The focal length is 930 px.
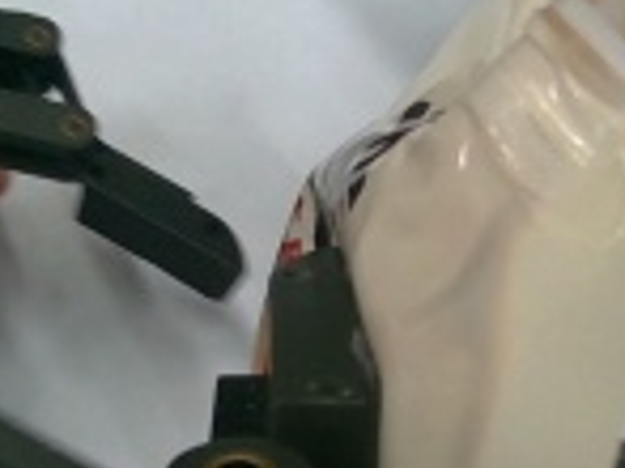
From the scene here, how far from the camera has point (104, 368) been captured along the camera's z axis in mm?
231

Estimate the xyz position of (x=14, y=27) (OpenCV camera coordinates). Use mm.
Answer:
(-67, -46, 207)

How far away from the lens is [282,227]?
237 millimetres

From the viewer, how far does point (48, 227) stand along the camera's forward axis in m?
0.265

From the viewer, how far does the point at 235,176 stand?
25.2 centimetres

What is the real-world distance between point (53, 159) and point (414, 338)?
0.141 meters

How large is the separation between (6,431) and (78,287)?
0.261 feet

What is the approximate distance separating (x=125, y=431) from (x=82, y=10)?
16.3 cm

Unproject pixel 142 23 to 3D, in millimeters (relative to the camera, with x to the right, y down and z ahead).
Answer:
(-56, -68, 302)

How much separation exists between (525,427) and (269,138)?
0.634 feet

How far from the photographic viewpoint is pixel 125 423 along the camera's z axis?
0.722ft

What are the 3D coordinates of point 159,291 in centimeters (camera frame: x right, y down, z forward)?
(-4.0, 1.5, 23.8)

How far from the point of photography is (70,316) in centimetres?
24.4

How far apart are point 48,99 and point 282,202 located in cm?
6.6

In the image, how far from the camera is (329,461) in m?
0.080

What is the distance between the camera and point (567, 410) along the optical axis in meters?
0.067

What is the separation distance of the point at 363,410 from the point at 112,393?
0.521 ft

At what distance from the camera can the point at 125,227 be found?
208 mm
